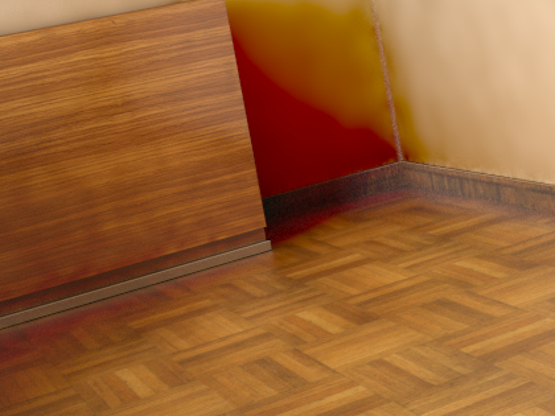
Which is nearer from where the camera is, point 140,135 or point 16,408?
point 16,408

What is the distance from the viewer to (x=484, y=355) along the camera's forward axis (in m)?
2.75

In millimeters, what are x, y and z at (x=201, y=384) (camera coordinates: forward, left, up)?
(2938, 181, -417)

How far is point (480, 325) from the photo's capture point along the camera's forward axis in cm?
295

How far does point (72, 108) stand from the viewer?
12.4 feet

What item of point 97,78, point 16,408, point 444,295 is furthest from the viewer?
point 97,78

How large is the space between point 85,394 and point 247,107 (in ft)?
5.63

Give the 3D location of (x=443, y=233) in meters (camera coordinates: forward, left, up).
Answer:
(3.90, -0.55, -0.08)

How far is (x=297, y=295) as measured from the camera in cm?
353

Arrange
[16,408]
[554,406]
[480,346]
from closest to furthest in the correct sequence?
[554,406] → [480,346] → [16,408]

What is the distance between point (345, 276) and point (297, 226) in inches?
32.0

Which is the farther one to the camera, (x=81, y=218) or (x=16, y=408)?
(x=81, y=218)

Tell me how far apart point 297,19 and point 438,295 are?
1641 millimetres

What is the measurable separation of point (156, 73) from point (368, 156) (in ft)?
3.79

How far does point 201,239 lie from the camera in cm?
402

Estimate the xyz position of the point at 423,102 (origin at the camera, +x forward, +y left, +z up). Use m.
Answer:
(4.49, -0.56, 0.40)

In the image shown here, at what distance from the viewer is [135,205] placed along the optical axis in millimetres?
3915

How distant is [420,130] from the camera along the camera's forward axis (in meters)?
4.57

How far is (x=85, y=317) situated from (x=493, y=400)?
1.63 metres

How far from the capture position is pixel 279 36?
451cm

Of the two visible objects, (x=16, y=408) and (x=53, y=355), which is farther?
(x=53, y=355)

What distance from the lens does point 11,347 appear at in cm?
358

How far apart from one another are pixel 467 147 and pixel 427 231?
0.48m
